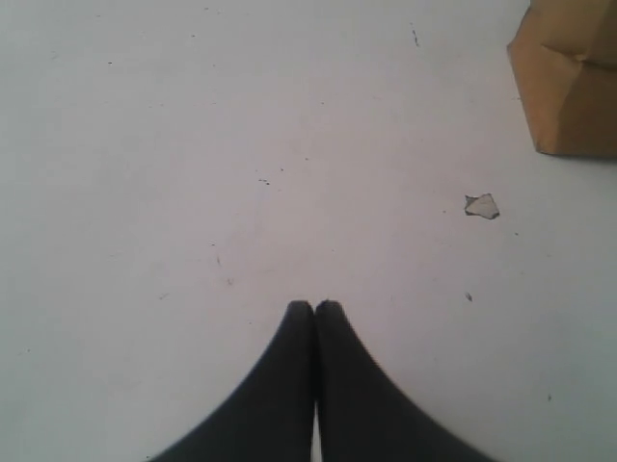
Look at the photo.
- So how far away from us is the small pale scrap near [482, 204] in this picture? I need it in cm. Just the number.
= 31.8
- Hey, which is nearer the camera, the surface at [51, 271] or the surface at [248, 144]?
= surface at [51, 271]
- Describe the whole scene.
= A whitish surface with scattered dark specks and chips fills most of the view. Part of a brown object that looks like cardboard or paper is in the top right corner, with a small pale patch or scrap below it. The dark, pointed shape of the gripper reaches in from the bottom edge.
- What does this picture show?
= It shows a worn, pale surface with dark marks, part of a brown object at the top right, and a dark gripper at the bottom.
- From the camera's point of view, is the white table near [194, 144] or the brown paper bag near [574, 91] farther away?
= white table
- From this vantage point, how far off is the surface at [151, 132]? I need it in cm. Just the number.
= 36.6
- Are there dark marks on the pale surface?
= Yes, there are several scattered dark marks on it.
